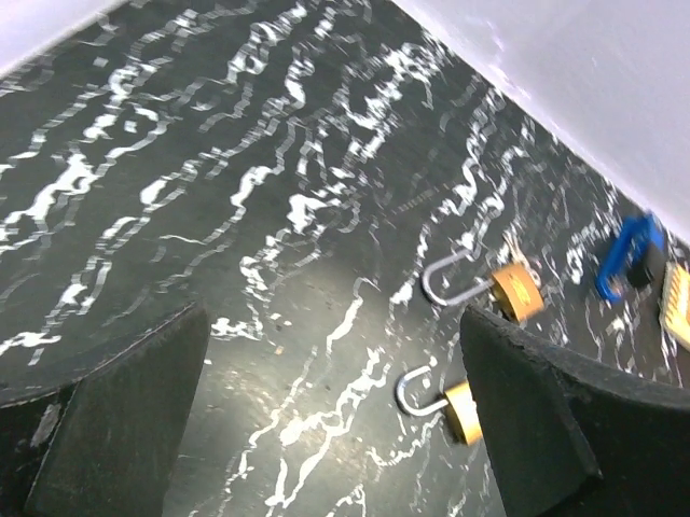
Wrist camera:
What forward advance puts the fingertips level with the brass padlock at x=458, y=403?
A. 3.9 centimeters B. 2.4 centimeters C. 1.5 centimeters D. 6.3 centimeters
D.
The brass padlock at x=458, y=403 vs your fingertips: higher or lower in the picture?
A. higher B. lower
B.
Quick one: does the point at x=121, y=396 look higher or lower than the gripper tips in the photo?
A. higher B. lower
B.
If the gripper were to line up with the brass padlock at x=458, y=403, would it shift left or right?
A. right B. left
A.
